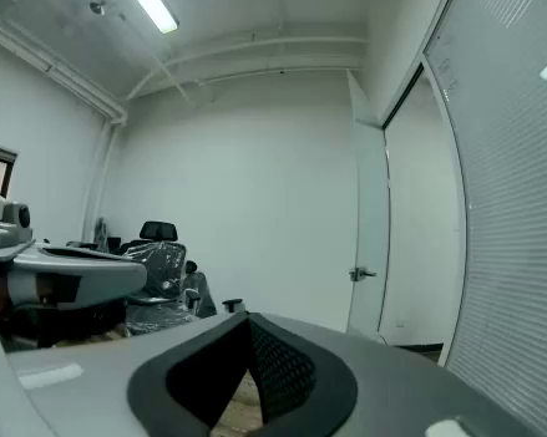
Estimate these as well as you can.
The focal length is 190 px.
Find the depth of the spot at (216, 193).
1.98 m.
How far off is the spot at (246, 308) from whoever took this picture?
1.80 m.
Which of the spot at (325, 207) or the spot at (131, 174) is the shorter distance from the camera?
The spot at (325, 207).
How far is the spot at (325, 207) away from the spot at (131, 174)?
2.55 m.
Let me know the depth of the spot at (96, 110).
1.72 m.
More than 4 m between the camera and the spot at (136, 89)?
No.
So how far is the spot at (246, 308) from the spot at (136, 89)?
3.00 m.
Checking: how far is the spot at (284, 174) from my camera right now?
1.92 m.
